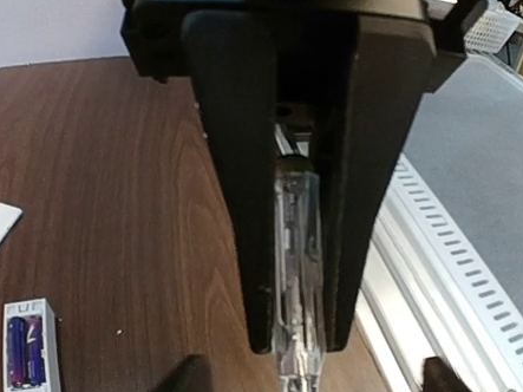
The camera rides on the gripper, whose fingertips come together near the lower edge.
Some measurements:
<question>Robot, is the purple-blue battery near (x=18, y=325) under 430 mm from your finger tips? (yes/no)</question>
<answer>yes</answer>
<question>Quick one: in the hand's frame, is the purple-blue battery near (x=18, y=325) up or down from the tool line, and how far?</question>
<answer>down by 69 mm</answer>
